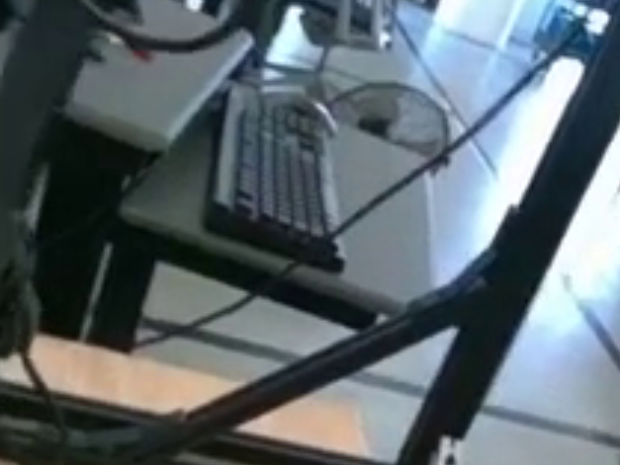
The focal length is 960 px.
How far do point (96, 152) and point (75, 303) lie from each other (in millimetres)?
166

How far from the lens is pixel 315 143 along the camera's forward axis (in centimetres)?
131.0

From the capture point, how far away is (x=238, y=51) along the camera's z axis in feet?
4.562

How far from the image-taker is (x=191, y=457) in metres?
0.752

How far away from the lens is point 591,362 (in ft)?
10.935

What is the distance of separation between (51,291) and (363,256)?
0.335 metres

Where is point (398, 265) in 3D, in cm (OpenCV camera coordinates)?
(10.3, 3.9, 109.7)

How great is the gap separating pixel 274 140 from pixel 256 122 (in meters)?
0.047

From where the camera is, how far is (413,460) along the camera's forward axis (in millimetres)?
750

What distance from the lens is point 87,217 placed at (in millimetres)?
1034

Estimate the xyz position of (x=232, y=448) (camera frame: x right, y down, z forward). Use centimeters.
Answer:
(-6.1, 17.6, 77.3)

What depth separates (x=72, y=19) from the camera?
0.628 m

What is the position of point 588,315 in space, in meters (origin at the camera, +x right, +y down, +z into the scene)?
(1.119, 0.331, 3.749)

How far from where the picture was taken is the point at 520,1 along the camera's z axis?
5534 millimetres

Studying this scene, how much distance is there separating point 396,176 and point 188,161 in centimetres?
33.1

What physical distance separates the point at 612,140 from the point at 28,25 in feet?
1.251

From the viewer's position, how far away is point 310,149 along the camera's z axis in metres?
1.272
